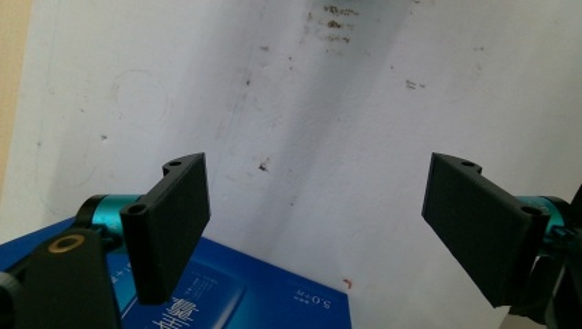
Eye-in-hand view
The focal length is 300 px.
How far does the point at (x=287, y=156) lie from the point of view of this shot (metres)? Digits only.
0.268
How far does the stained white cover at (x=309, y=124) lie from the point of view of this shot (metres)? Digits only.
0.262
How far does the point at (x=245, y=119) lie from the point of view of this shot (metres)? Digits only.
0.267
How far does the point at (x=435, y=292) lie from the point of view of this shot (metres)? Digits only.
0.277
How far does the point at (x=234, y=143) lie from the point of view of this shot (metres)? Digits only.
0.271
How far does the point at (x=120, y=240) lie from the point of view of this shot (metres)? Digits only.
0.075
